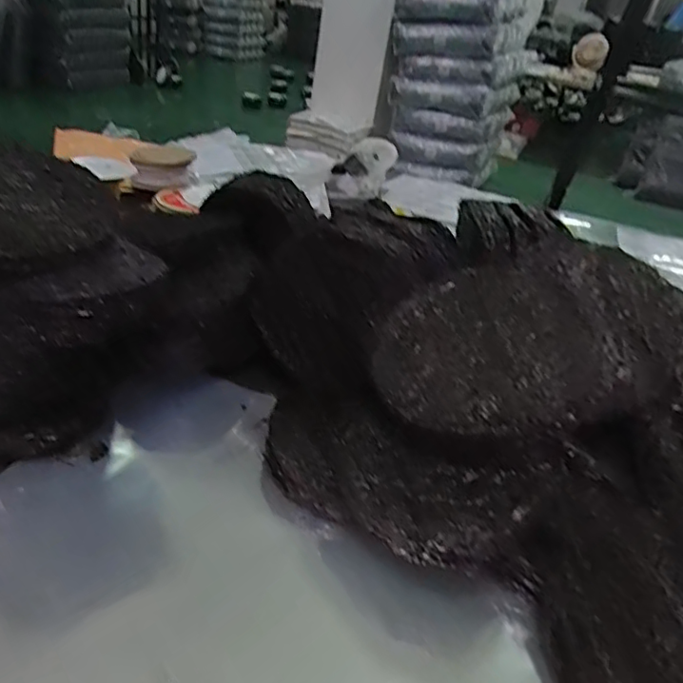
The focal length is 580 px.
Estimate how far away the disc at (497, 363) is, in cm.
59.2
